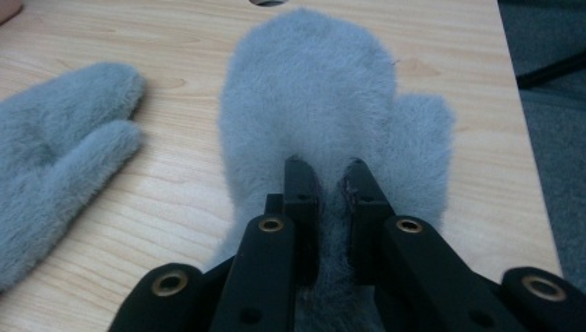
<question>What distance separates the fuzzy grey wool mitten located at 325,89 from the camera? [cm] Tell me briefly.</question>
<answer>11.5 cm or so.</answer>
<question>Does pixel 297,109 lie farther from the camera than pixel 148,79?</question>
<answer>No.</answer>
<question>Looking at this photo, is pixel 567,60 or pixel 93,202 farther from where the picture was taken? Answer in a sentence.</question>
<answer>Pixel 567,60 is deeper.</answer>
